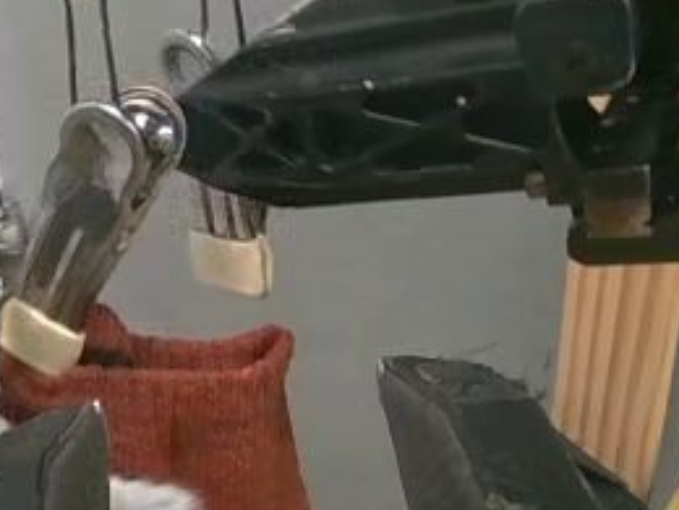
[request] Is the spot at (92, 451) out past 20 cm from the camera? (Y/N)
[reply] N
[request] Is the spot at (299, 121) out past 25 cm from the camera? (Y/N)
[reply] N
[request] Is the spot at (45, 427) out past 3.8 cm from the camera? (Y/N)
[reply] Y
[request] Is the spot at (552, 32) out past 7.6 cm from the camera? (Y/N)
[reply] Y
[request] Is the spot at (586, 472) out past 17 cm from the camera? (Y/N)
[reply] N
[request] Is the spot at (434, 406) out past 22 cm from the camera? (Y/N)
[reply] N
